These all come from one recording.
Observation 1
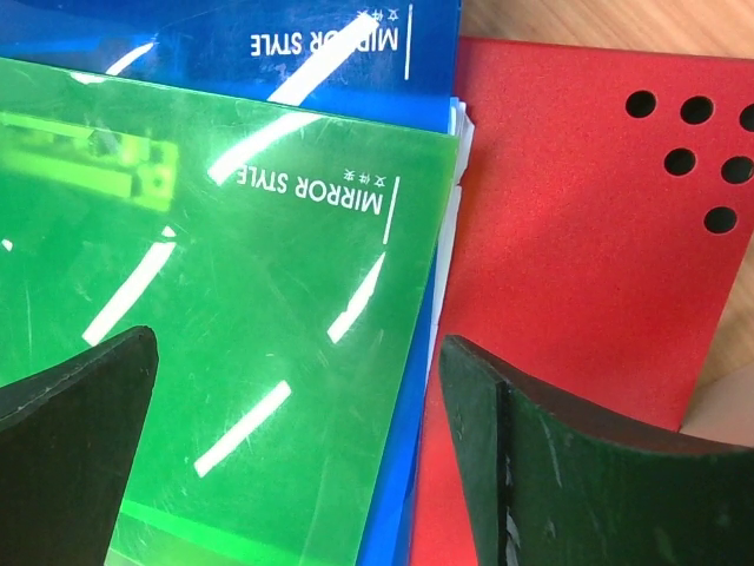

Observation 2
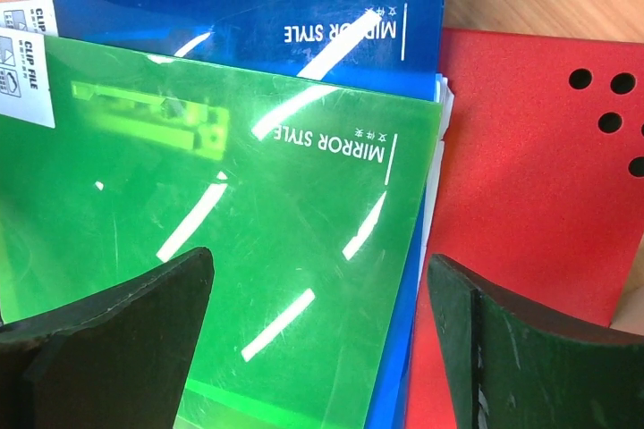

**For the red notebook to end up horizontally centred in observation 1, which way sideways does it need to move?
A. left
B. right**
A

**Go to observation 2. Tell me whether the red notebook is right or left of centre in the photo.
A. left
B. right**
B

